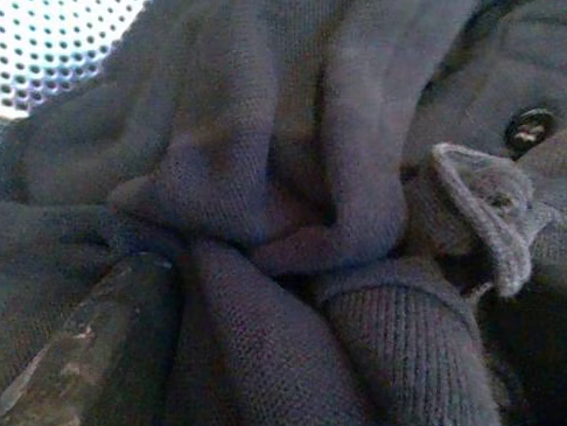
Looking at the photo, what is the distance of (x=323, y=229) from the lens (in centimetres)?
8.0

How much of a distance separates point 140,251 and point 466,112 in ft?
0.272

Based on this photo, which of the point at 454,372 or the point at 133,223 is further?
the point at 133,223

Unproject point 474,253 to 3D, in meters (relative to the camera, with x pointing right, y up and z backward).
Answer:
(0.032, -0.007, -0.080)

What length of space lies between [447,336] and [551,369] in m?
0.022

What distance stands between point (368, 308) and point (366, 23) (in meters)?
0.061

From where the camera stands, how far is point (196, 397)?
77 mm

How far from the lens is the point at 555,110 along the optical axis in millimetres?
119

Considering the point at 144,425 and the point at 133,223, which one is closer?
the point at 144,425

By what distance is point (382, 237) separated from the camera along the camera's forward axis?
0.078 meters

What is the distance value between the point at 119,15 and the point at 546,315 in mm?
533

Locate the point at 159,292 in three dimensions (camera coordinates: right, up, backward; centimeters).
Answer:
(-2.1, -1.3, -7.9)

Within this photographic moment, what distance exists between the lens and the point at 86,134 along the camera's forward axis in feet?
0.416

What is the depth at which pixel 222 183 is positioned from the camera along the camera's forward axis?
8.7 cm

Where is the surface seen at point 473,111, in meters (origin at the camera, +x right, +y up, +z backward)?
(0.046, 0.025, -0.117)

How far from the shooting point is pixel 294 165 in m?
0.087

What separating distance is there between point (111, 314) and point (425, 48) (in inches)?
3.38

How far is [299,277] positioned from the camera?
82 mm

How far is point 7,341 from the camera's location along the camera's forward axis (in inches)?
3.83

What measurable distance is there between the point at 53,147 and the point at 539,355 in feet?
0.400

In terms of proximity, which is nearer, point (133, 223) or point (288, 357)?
point (288, 357)
